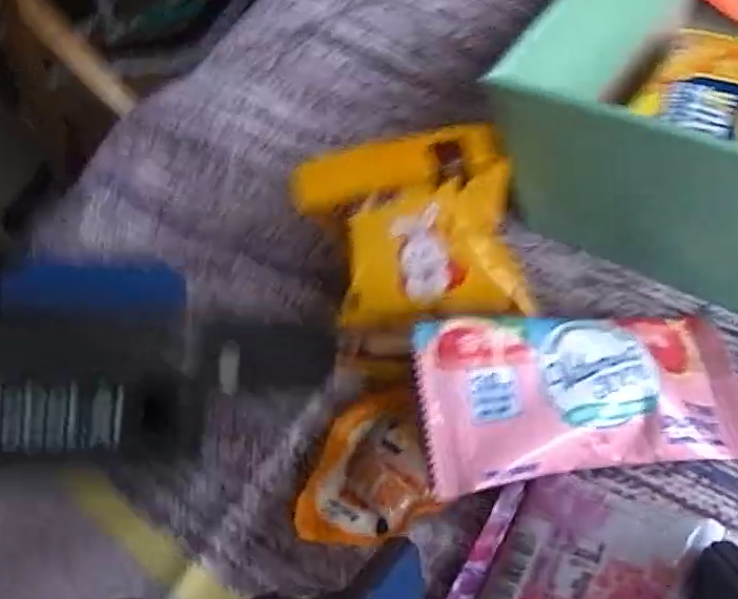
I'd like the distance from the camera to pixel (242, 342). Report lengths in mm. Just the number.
152
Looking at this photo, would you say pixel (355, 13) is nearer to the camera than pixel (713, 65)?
Nope
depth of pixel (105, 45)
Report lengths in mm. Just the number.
814
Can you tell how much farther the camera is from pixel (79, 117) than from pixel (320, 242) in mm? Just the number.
466
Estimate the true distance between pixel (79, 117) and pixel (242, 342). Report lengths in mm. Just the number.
643
